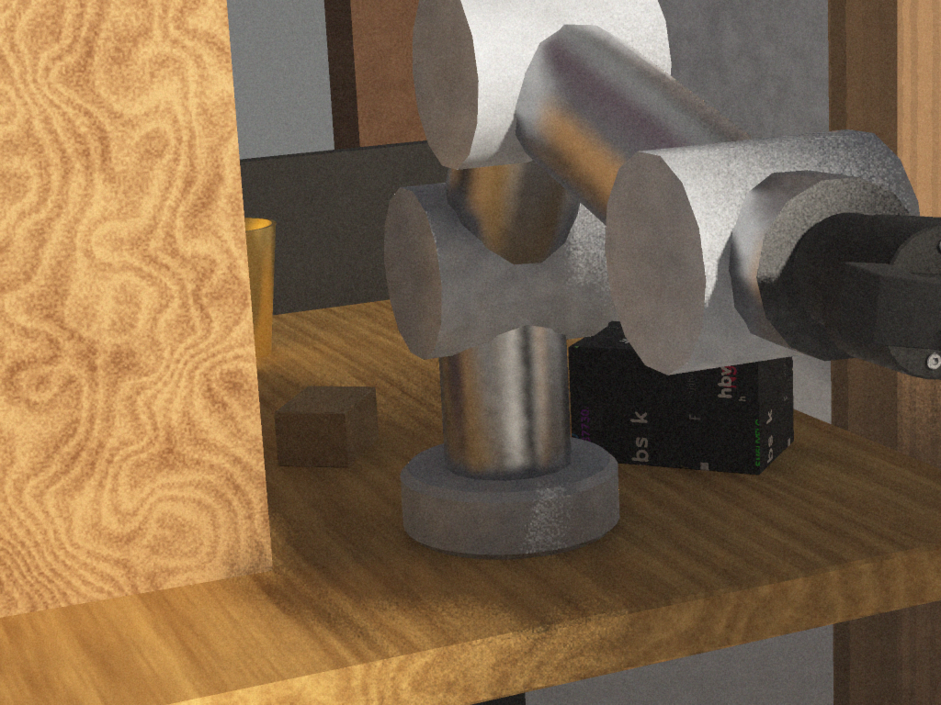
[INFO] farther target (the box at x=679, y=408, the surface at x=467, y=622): box at x=679, y=408
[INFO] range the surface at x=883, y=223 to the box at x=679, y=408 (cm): 47.0
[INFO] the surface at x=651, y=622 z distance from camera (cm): 86.1
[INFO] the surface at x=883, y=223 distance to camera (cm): 58.9
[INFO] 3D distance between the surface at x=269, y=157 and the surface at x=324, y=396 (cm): 43.7
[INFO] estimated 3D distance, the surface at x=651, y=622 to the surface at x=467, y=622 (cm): 8.6
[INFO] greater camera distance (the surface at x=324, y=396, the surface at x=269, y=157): surface at x=269, y=157
